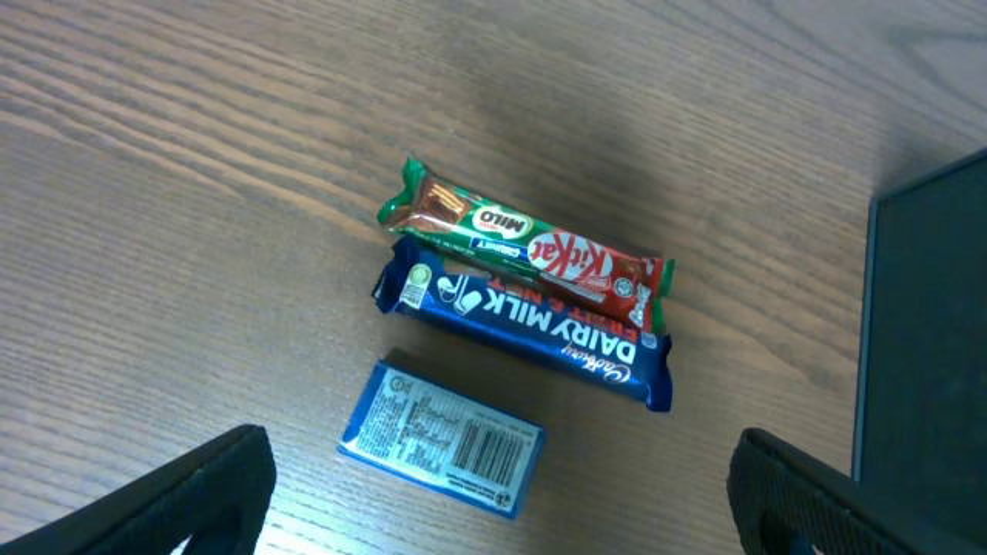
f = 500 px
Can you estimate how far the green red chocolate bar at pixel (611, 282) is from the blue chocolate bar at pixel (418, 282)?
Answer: It's about 9 centimetres.
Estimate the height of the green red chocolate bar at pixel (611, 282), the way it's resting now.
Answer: Its top is 2 centimetres up.
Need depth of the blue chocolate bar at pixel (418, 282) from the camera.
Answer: Approximately 22 centimetres.
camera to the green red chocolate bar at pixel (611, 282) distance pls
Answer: That's 23 centimetres.
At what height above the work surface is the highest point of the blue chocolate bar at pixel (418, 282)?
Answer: Its top is 2 centimetres up.
